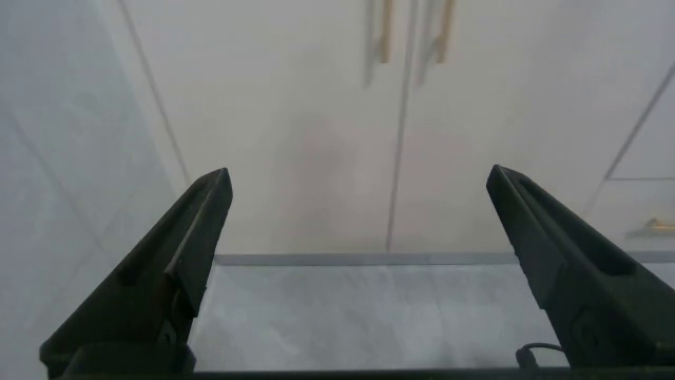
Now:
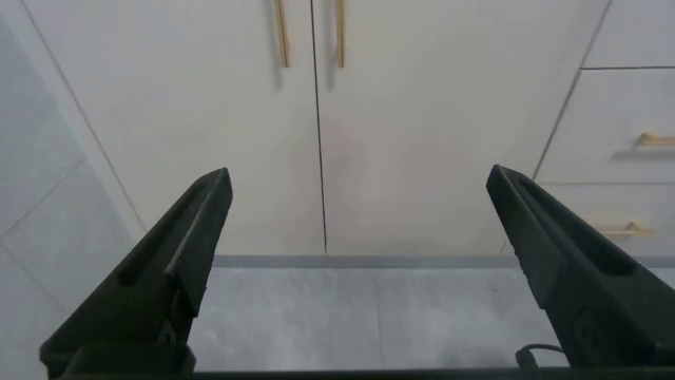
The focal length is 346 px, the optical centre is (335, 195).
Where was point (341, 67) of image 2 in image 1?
[438, 62]
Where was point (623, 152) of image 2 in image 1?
out of view
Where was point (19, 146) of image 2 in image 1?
[111, 144]
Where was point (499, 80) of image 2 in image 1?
[584, 75]
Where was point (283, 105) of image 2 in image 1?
[369, 100]
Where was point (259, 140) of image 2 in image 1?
[340, 137]
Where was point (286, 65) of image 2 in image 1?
[383, 61]
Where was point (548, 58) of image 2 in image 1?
[637, 52]
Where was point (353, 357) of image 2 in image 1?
[420, 351]
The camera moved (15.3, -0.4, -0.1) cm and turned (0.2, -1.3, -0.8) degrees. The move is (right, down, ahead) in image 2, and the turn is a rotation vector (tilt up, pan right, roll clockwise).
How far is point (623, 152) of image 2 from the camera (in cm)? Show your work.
Match in image 1: out of view, so can't triangulate
Depth by eye ≈ 61.2 cm
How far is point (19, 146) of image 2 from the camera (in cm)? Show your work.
Match in image 1: (111, 144)
Lens distortion: small
Without the rotation = (111, 144) rotated by (-0.2, 1.3, 0.8) degrees = (123, 143)
Parallax in x = 123 - 19 = 104 px
Pixels from centre = 123 - 335 = -212 px
Depth = (focal length * move right - pixels from centre * move ahead) / parallax = (346 * 15.3 - (-212) * (-0.1)) / 104 = (5293.8 - 21.2) / 104 = 5272.6 / 104 = 50.7 cm
